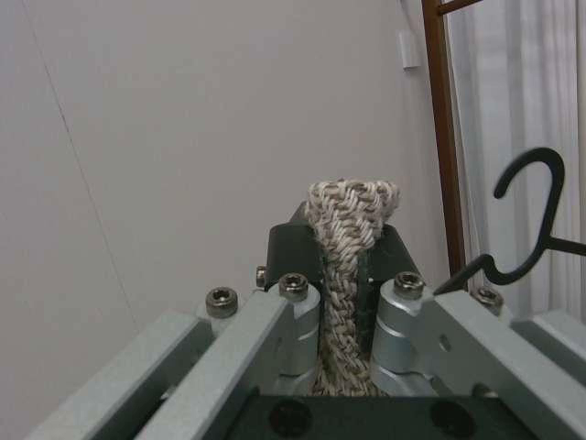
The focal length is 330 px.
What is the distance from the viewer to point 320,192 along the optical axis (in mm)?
156

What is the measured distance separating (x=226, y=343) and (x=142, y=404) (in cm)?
2.4

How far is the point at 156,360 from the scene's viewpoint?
8.5 centimetres

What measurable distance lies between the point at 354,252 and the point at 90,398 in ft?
0.341

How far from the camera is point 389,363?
128mm

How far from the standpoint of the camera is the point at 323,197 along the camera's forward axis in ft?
0.505

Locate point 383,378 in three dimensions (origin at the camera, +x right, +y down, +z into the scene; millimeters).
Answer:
(39, 64, 132)

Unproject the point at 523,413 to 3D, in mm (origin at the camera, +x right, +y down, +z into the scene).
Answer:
(52, 43, 72)

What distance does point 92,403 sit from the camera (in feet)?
0.241

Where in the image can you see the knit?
(352,215)

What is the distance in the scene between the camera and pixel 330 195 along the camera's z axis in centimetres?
15.3

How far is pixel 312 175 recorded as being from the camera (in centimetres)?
61.5

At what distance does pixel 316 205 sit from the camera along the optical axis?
157 mm
